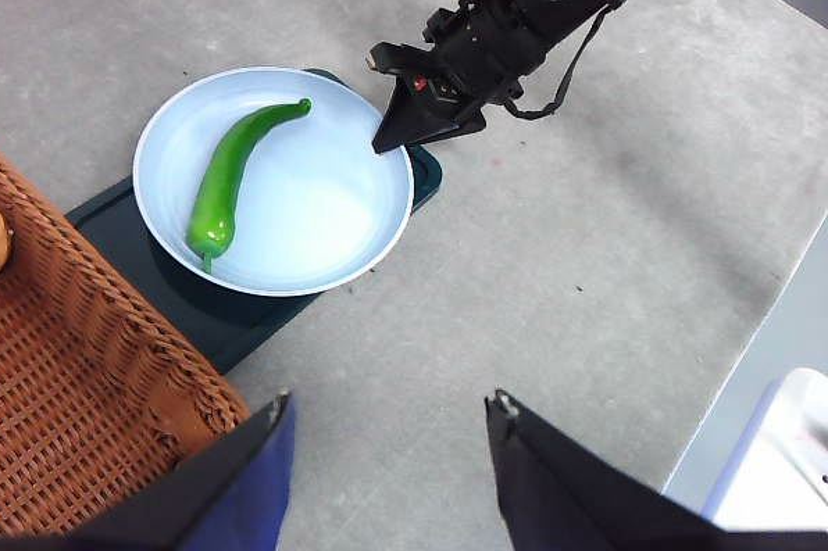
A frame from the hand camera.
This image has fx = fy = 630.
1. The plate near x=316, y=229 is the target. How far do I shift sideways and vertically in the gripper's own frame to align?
left: 5.9 cm; down: 5.7 cm
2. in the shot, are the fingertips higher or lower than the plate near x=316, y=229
lower
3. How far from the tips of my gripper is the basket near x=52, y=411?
31.8 cm
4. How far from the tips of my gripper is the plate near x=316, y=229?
36.0 cm
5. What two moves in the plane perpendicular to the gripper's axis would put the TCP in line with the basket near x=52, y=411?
left: 20.2 cm; down: 12.9 cm
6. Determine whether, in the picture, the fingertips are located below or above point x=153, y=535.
above
